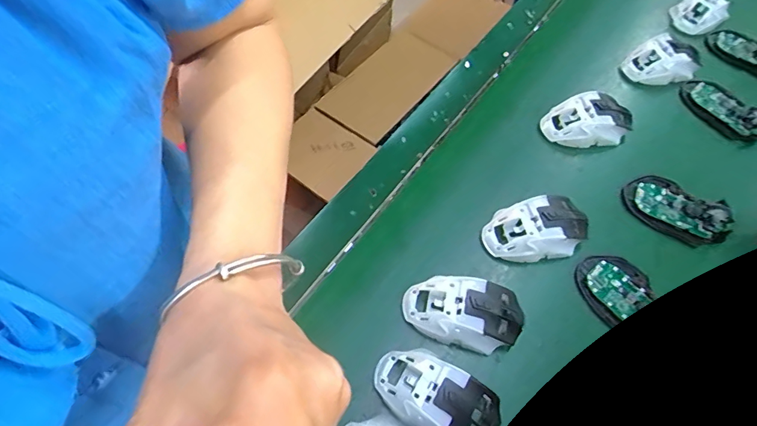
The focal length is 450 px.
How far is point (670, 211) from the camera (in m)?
0.507
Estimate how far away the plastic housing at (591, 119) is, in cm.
57.1
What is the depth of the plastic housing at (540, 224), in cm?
49.4
